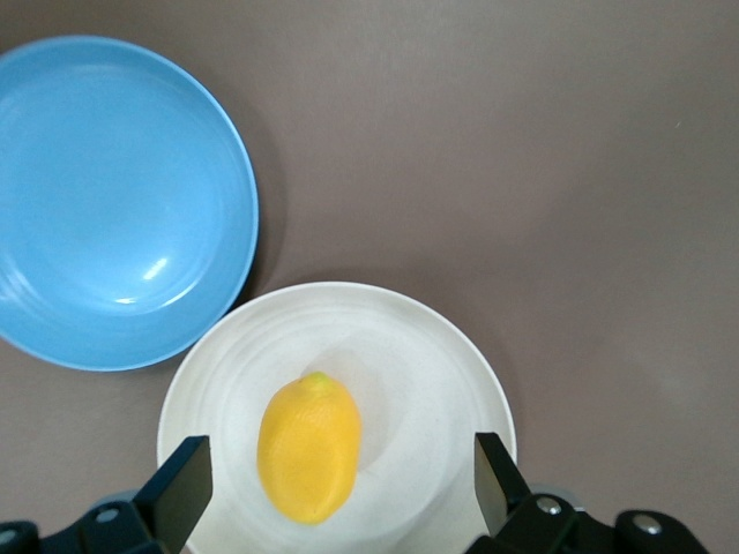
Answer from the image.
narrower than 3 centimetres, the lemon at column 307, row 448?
no
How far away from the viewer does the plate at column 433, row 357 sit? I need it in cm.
29.2 centimetres
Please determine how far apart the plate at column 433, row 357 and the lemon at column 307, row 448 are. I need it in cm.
10.0 centimetres
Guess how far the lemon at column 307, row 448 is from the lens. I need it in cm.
23.7 centimetres
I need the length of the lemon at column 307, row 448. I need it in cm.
7.9 centimetres
